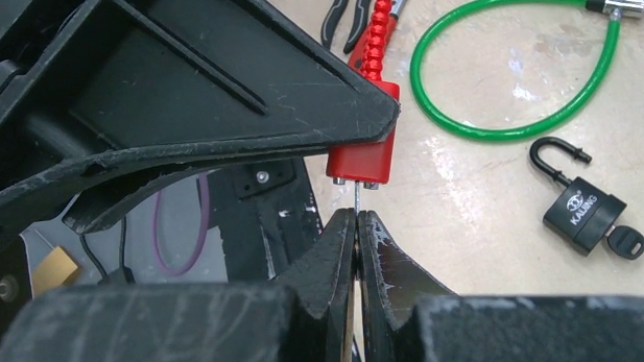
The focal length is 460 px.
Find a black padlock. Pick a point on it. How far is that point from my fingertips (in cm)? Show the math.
Where the fingertips would meet: at (358, 224), depth ≈ 14.8 cm
Black padlock: at (585, 211), depth ≈ 39.3 cm
Forward = object depth − fingertip depth = 39.3 − 14.8 = 24.5 cm
Right of the fingertips ≈ 19.4 cm
Down from the fingertips ≈ 3.3 cm
Total distance = √(forward² + right² + down²) = √(24.5² + 19.4² + 3.3²) = 31.4 cm
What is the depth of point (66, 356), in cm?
3.0
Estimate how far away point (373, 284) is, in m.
0.084
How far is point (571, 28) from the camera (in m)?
0.501
